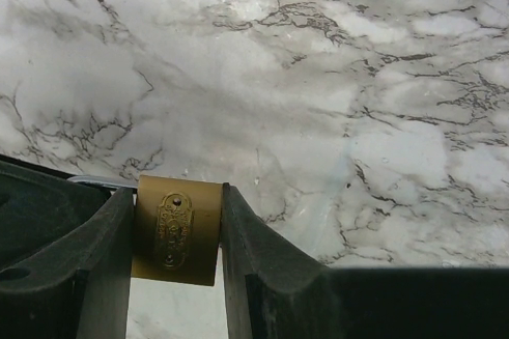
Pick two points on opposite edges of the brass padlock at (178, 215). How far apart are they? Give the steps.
Physical span: about 3.6 cm
Edges: (171, 281), (182, 180)
Apparent span = sqrt((182 - 171)^2 + (281 - 180)^2) = 102 px
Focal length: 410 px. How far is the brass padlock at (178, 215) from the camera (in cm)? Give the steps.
Depth = focal length * physical span / apparent span = 410 * 3.6 / 102 = 14.5 cm
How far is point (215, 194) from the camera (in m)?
0.145
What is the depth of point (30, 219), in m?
0.140
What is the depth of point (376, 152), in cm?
19.4
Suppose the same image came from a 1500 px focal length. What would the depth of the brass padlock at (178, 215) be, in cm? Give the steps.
Depth = focal length * physical span / apparent span = 1500 * 3.6 / 102 = 52.9 cm
